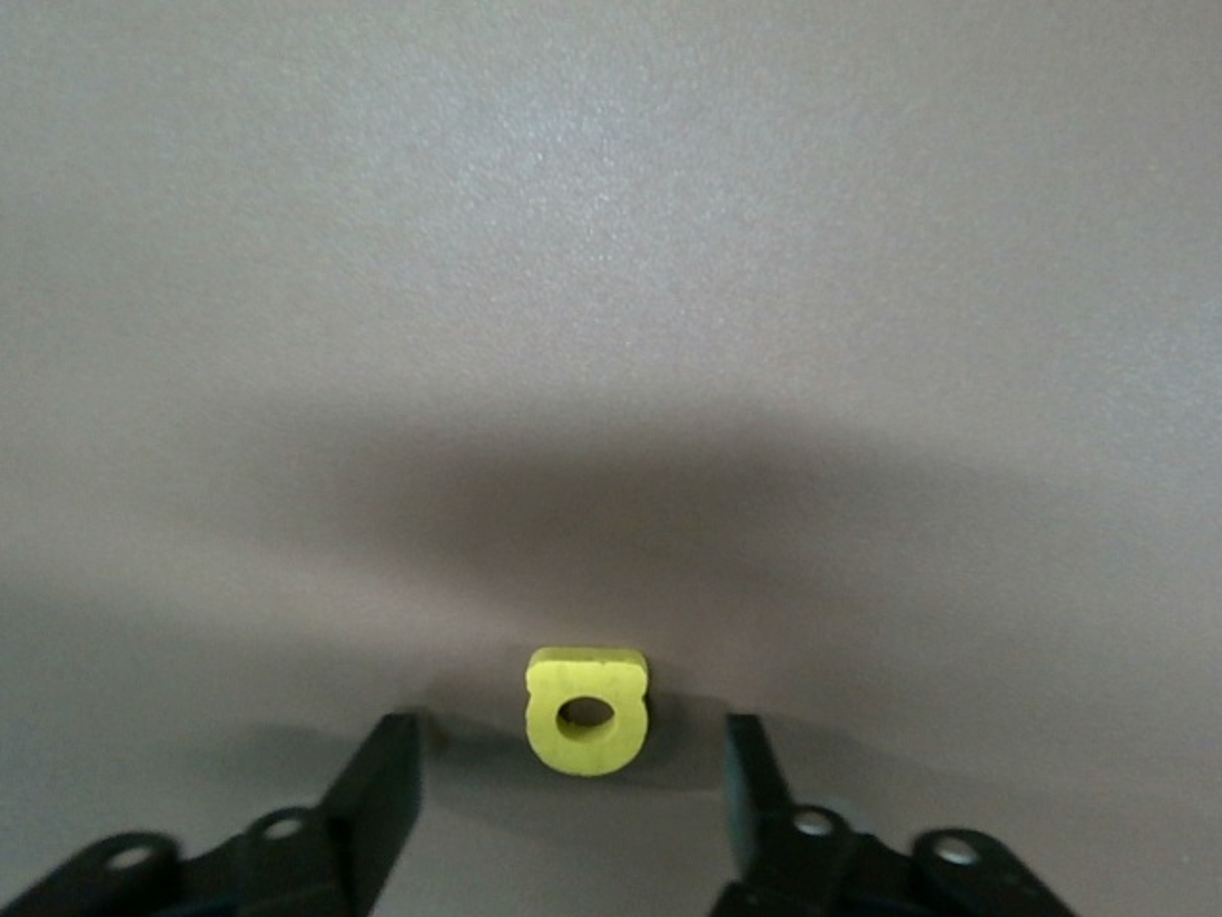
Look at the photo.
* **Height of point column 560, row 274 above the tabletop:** 0.000 m.
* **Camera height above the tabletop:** 0.142 m.
